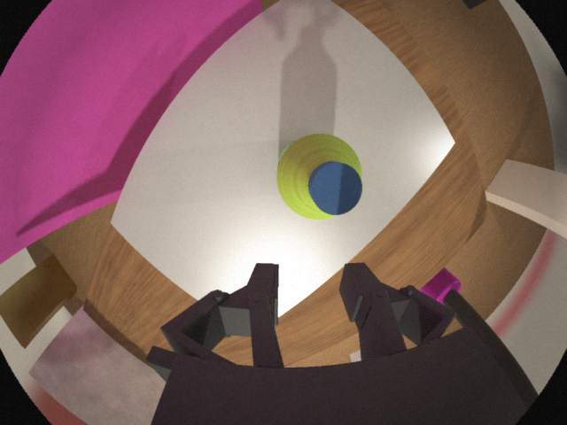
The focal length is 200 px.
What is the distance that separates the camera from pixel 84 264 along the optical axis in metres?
1.26

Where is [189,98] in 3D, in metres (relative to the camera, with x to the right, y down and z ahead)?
(-0.128, -0.155, 0.213)

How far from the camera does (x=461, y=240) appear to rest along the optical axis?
29.3cm

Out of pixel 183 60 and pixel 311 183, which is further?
pixel 183 60

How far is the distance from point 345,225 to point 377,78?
0.727ft

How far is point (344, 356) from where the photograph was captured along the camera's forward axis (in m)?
1.64

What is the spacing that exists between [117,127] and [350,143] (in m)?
0.73

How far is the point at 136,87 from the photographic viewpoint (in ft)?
1.29

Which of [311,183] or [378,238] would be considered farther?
[378,238]

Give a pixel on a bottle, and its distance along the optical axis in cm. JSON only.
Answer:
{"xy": [328, 181], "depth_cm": 10.3}

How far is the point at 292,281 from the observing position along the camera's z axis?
0.30 metres

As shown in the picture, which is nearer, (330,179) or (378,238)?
(330,179)

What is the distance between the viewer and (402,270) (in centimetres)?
30.6

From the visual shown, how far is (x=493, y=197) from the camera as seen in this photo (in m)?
1.00

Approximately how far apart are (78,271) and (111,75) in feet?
8.06

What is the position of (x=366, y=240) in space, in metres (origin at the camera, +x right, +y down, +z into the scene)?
(0.128, 0.043, 0.282)

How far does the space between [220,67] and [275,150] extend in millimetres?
142

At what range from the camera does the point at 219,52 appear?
193mm
